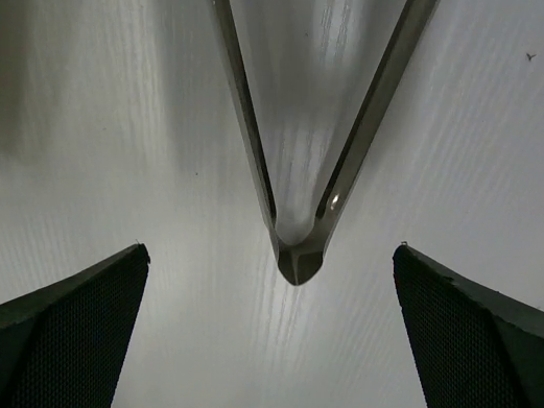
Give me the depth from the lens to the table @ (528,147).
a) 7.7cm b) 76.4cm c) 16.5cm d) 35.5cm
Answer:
c
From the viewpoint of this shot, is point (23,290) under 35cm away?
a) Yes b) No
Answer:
a
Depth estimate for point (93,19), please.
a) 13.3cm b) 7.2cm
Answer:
a
